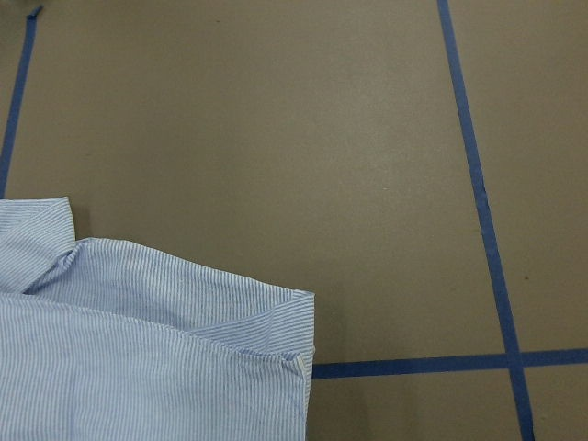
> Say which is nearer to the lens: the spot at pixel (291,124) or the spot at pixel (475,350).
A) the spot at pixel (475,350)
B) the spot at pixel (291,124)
A
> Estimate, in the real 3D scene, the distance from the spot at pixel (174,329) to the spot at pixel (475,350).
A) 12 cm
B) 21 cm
B
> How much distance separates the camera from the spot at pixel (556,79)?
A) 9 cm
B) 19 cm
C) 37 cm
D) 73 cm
C
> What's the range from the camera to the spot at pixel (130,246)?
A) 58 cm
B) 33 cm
B
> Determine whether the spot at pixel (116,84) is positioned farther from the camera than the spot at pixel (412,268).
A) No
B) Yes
B
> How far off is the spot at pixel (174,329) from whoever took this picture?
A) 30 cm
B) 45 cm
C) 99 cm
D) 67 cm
A
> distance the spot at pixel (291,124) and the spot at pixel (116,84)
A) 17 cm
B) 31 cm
A
